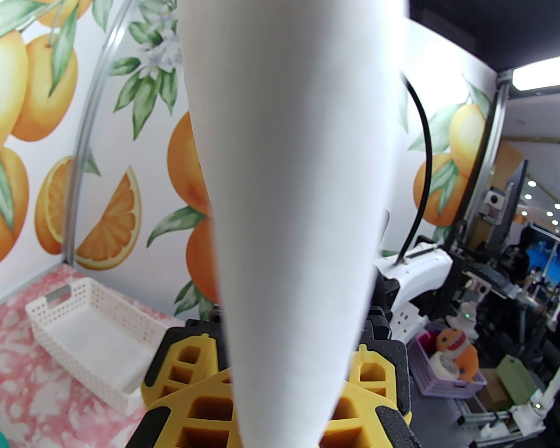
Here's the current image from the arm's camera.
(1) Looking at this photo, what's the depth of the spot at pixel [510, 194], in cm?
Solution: The estimated depth of the spot at pixel [510, 194] from the camera is 53.9 centimetres.
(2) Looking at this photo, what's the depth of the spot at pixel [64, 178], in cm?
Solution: The estimated depth of the spot at pixel [64, 178] from the camera is 65.0 centimetres.
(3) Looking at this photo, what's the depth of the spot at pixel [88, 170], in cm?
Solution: The estimated depth of the spot at pixel [88, 170] from the camera is 69.5 centimetres.
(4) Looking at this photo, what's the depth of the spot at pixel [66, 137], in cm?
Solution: The estimated depth of the spot at pixel [66, 137] from the camera is 59.8 centimetres.
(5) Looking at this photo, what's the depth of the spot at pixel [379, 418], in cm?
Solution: The estimated depth of the spot at pixel [379, 418] from the camera is 5.6 centimetres.
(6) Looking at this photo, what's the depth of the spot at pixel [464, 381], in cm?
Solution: The estimated depth of the spot at pixel [464, 381] from the camera is 65.7 centimetres.
